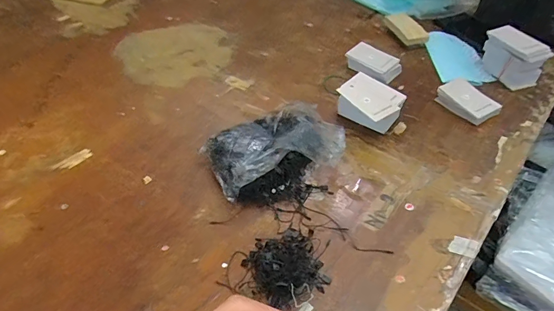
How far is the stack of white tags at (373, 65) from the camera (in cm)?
66.4
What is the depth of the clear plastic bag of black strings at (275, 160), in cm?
48.9
